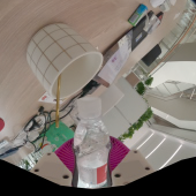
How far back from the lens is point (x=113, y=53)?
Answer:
31.1 centimeters, roughly.
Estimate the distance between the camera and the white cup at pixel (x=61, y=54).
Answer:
It's about 9.3 centimeters away.
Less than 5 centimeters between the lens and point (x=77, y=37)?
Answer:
no
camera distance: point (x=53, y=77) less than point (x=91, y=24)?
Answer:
yes
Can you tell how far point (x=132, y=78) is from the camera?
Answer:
The depth is 298.8 centimeters.
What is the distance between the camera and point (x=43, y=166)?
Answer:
Close to 6.4 centimeters.
